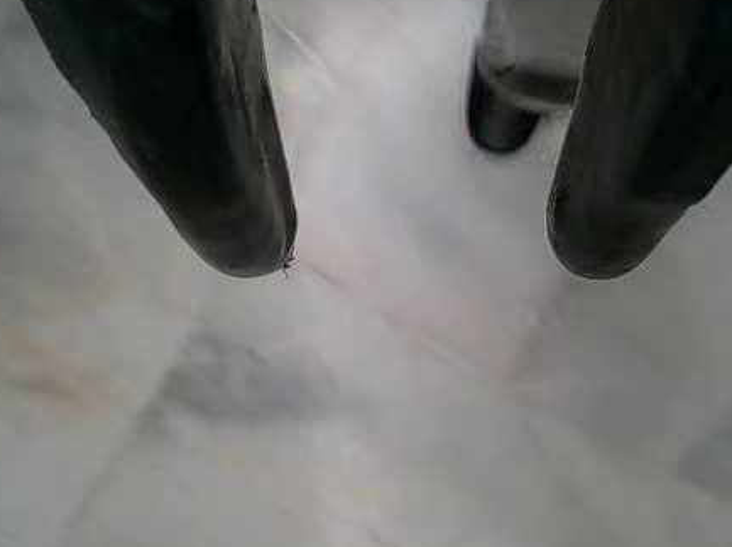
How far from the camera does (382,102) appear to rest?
593 mm

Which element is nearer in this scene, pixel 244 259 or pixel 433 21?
pixel 244 259

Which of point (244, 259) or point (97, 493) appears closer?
point (244, 259)

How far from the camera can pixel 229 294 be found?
0.601 m

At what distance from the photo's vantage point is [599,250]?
0.310ft

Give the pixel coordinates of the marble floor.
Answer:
(291, 503)

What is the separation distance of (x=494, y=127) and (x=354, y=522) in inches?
14.17

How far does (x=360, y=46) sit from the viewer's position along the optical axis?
59.5 centimetres

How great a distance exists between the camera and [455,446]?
574 mm

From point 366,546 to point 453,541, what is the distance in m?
0.077

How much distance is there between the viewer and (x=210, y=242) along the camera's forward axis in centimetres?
8.8

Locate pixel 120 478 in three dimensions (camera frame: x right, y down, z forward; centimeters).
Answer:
(-21.7, 18.3, 60.0)

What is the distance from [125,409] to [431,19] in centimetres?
43.6

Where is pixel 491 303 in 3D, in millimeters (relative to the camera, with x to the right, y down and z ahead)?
(109, 26, 582)

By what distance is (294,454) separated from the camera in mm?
587

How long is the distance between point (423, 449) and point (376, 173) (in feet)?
0.803

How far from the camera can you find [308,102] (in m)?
0.597
